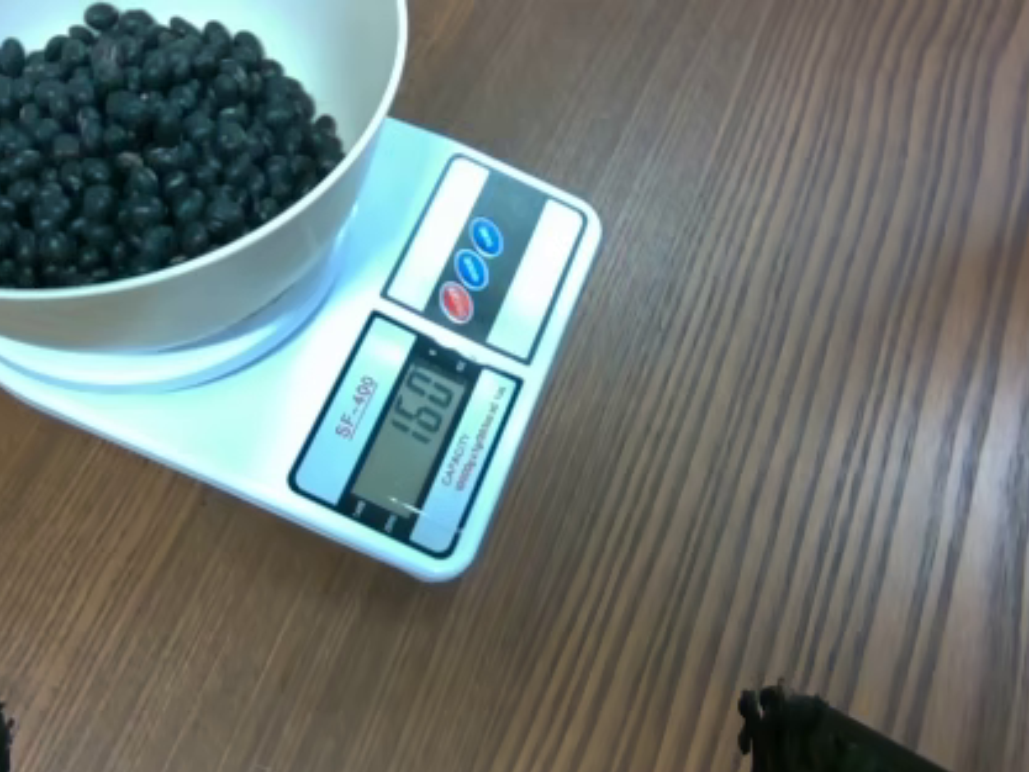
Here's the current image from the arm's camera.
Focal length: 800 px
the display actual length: 2 in
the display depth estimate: 10 in
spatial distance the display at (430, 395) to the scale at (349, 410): 1 in
